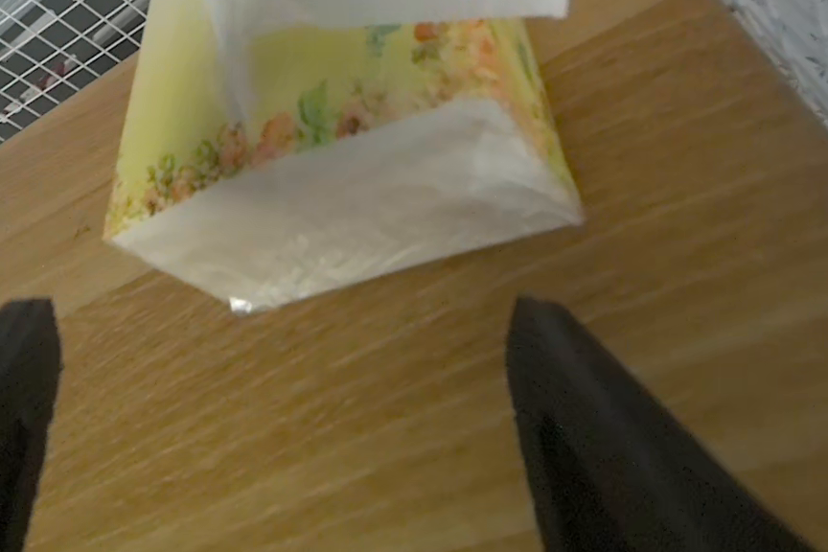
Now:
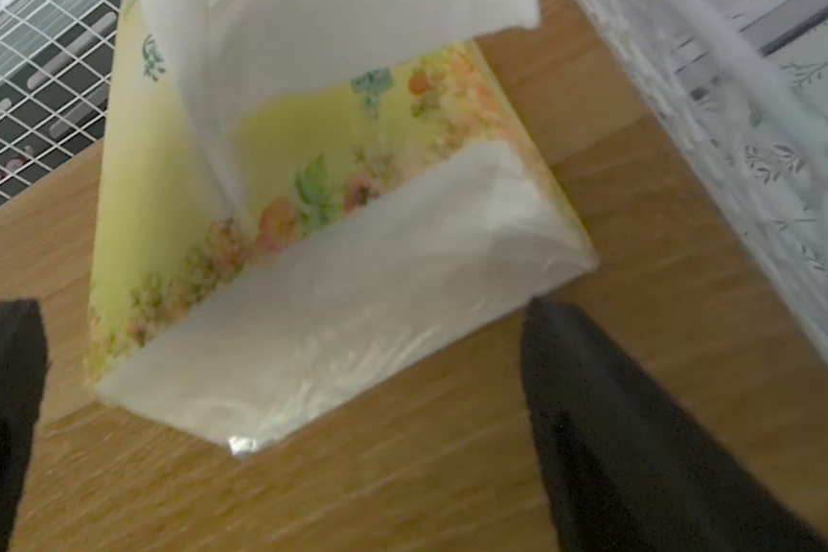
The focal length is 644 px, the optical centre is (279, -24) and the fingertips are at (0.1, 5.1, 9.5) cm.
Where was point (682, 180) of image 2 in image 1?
[732, 36]
